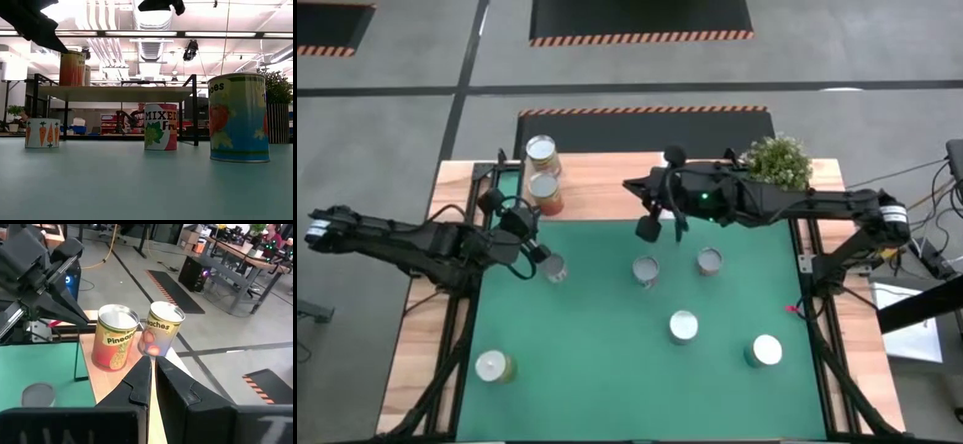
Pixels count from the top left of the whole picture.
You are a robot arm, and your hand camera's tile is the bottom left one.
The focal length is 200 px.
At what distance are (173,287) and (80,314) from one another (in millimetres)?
3222

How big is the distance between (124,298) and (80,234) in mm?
1897

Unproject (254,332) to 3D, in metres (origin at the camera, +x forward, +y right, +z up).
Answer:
(2.812, 1.500, 0.022)

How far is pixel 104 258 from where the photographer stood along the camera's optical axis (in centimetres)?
358.9

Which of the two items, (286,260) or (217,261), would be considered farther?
(217,261)

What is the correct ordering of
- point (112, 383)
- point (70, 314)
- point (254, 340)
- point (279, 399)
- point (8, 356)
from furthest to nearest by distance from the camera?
1. point (254, 340)
2. point (279, 399)
3. point (8, 356)
4. point (112, 383)
5. point (70, 314)

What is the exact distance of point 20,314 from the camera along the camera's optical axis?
10.15 inches

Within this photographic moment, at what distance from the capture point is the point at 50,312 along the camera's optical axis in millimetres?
271

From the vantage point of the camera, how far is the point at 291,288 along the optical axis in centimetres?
511.6

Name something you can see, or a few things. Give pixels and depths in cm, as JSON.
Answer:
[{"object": "pineapple can", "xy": [113, 338], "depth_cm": 31.1}]

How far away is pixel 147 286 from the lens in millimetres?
3126

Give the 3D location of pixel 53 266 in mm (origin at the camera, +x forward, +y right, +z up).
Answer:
(284, -136, 100)

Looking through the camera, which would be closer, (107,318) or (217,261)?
(107,318)

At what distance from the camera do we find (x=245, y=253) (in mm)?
2786

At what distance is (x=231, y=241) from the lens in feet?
10.268

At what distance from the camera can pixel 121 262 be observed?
3747mm

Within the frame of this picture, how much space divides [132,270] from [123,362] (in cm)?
339.4

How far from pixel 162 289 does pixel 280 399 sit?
6.912ft
